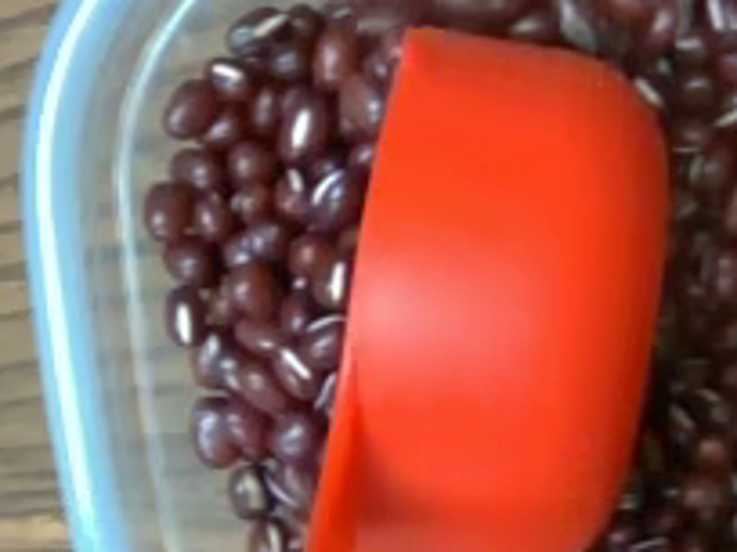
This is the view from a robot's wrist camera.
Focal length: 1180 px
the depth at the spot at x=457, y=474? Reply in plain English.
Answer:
The distance from the camera to the spot at x=457, y=474 is 119 millimetres.
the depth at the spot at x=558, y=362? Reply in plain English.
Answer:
The distance from the camera to the spot at x=558, y=362 is 118 millimetres.
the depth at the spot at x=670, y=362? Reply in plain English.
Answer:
The distance from the camera to the spot at x=670, y=362 is 162 millimetres.
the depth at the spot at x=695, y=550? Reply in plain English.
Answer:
The distance from the camera to the spot at x=695, y=550 is 158 millimetres.
